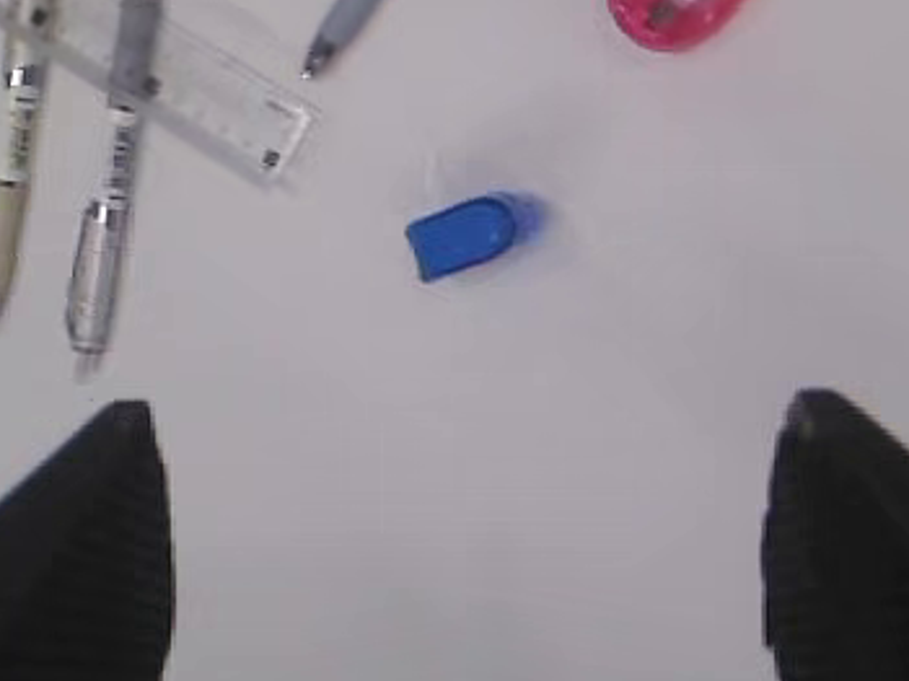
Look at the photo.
Q: Euclidean distance, fingertips → the ruler?
[a] 33 centimeters
[b] 70 centimeters
[c] 15 centimeters
A: a
